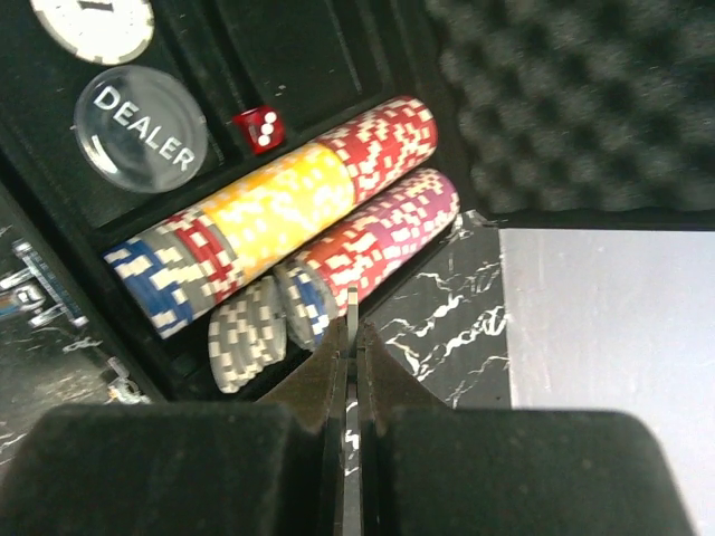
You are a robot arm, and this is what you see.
How far does the surface at (382, 156) lie from the point of view of this shot, in meters? Roughly is fine. Use a full sentence. The surface at (382, 156) has a depth from the camera of 0.22m.
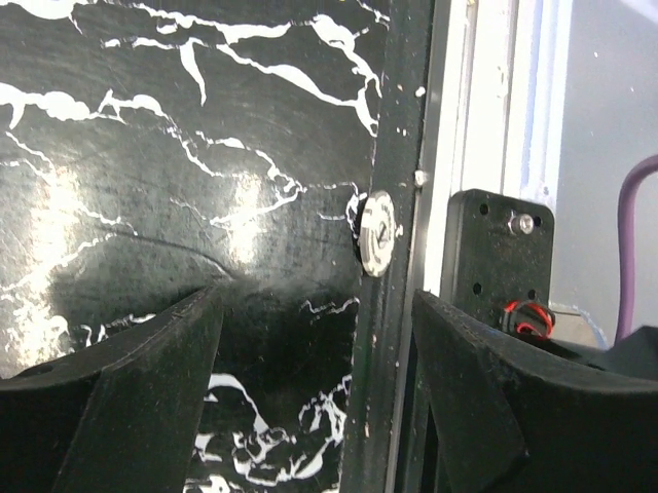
How far does the surface at (548, 66) lie from the point of view of this shot, in meters? Roughly is fine. Use a full sentence. The surface at (548, 66) has a depth from the camera of 0.23m.
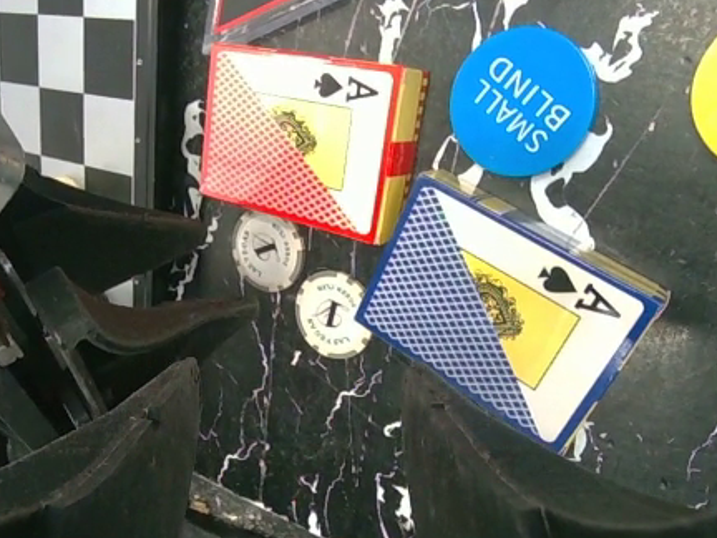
How far does the surface at (503, 15) lie from the point of view of this shot, in meters? Roughly is fine. Use a full sentence. The surface at (503, 15) has a depth from the camera of 0.23m.
